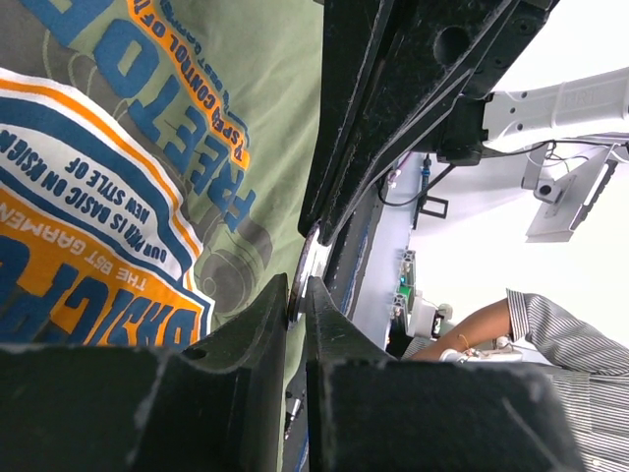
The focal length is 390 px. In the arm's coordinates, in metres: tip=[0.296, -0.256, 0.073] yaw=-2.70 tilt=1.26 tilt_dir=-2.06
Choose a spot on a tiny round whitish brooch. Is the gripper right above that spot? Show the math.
Tiny round whitish brooch: at (307, 261)
Spot straight below the gripper: (179, 263)
Error right in the picture ≈ -0.008 m (measured parallel to the ground, though from here the point appears right of the landing spot)
Error up in the picture ≈ 0.014 m
Picture right, in the arm's axes = (cos(yaw), sin(yaw)) = (cos(-2.70), sin(-2.70)) = (-0.904, -0.427)
Picture up, in the arm's axes = (-sin(yaw), cos(yaw)) = (0.427, -0.904)
Move = error right × picture right + error up × picture up = -0.008 × (-0.904, -0.427) + 0.014 × (0.427, -0.904) = (0.013, -0.009) m
Target = tip + move = (0.296, -0.256) + (0.013, -0.009) = (0.309, -0.265) m
Length of the move = √(0.013² + (-0.009)²) = 0.016 m
Lined up (within 0.02 m)? 0.016 < 0.02, so yes
